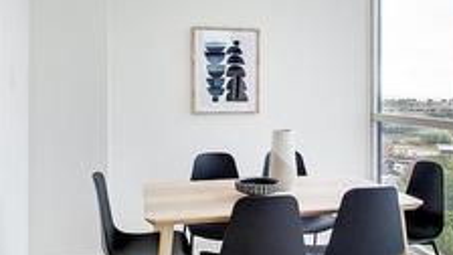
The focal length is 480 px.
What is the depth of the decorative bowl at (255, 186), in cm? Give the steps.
Opposite edges: (235, 186), (280, 186)
Real size ≈ 24.9 cm
Size in pixels = 280 - 235 = 45 px
Depth = focal length · real size / size in pixels = 480 · 24.9 / 45 = 265.6 cm
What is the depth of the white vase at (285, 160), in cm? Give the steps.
Opposite edges: (283, 128), (283, 191)
Real size ≈ 36.4 cm
Size in pixels = 191 - 128 = 63 px
Depth = focal length · real size / size in pixels = 480 · 36.4 / 63 = 277.3 cm
